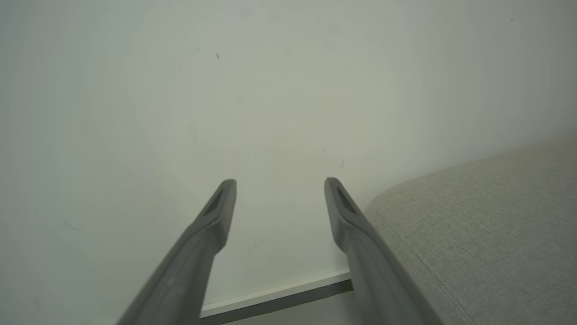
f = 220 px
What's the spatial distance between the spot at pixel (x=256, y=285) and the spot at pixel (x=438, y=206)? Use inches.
17.5 inches
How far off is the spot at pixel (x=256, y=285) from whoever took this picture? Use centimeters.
53.1 centimeters
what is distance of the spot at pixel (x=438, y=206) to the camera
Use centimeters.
25.9 centimeters
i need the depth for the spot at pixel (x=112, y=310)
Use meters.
0.527 meters
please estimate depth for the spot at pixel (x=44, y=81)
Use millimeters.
358 millimeters
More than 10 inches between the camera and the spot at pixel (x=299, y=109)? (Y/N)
Y
